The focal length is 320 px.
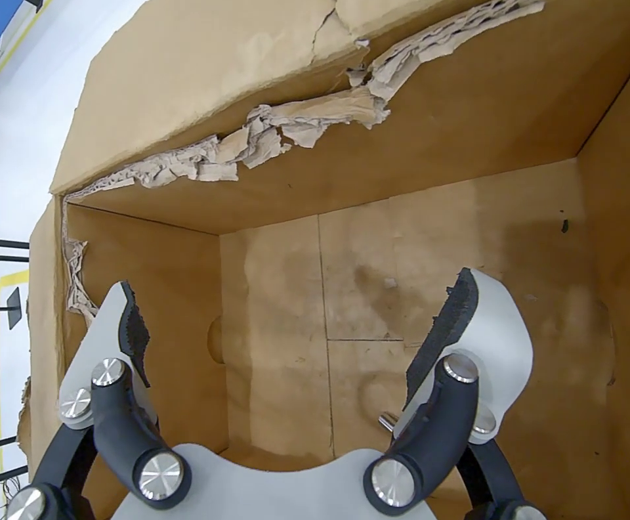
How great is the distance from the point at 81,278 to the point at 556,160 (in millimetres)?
320

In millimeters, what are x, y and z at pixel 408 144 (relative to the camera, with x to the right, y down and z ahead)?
(46, -59, 169)

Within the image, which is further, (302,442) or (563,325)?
(302,442)

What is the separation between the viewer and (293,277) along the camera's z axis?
285 mm

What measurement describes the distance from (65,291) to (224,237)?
0.502ft

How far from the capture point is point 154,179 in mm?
165

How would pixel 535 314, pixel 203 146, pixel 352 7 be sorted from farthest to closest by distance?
pixel 535 314, pixel 203 146, pixel 352 7

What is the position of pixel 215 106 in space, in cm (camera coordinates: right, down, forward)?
(-4.3, -6.3, 12.7)

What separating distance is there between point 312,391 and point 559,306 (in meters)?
0.19

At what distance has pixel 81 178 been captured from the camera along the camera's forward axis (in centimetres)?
17.7

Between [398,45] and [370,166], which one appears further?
[370,166]

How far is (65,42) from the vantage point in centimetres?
199.0

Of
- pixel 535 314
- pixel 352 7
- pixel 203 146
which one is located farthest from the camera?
pixel 535 314

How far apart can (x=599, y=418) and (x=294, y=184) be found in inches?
9.13

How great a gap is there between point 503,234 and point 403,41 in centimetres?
15.3

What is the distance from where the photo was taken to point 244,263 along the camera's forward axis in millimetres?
312

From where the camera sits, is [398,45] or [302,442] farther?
[302,442]

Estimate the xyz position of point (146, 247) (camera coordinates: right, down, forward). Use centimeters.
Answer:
(-14.4, -0.9, 25.0)

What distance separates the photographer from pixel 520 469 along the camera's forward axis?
0.20 metres

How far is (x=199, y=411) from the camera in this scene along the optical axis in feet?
0.93

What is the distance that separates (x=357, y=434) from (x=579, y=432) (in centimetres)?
14.6

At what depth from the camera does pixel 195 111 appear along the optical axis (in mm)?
133

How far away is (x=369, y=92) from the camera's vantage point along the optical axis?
11.6cm
